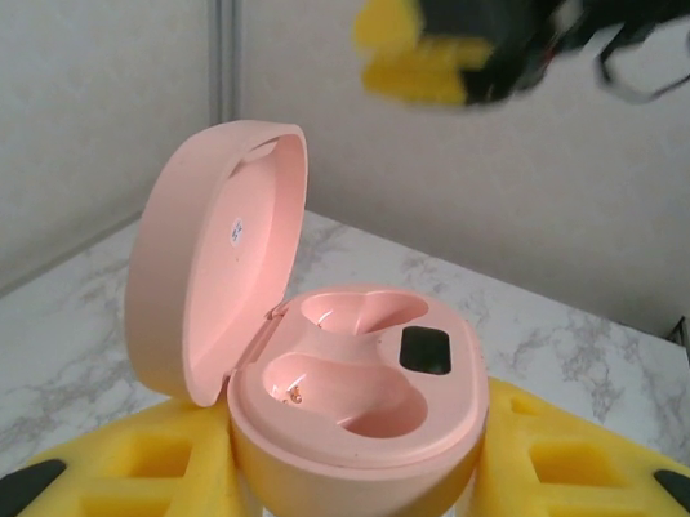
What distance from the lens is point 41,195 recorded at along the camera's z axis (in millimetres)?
572

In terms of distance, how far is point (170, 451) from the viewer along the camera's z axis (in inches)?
2.79

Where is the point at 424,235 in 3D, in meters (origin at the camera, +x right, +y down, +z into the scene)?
(0.125, -0.036, 0.785)

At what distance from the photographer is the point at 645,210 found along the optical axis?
630 millimetres

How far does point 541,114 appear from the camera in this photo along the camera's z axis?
24.71 inches

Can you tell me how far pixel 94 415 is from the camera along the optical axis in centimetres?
43.1

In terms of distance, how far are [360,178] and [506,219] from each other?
8.96 inches

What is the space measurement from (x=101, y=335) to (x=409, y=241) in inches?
18.43

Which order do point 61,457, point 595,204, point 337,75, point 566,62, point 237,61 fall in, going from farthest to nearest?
point 237,61, point 337,75, point 595,204, point 566,62, point 61,457

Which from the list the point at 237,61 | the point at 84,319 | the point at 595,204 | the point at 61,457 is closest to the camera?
the point at 61,457

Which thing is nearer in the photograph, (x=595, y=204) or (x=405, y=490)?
(x=405, y=490)

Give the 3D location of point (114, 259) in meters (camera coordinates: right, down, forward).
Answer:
(-0.276, 0.002, 0.607)

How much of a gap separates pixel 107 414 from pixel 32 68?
0.35 metres

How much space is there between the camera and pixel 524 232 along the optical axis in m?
0.71

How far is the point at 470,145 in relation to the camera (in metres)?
0.69

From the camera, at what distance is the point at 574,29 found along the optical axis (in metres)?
0.24

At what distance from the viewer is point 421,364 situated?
8.1cm

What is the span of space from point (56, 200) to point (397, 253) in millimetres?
431

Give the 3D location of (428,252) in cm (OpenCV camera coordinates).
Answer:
(13.3, -1.0, 79.8)

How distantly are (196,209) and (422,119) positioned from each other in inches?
26.30

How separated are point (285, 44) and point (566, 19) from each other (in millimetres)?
574

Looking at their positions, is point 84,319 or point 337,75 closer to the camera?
point 84,319

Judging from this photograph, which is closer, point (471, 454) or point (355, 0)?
point (471, 454)
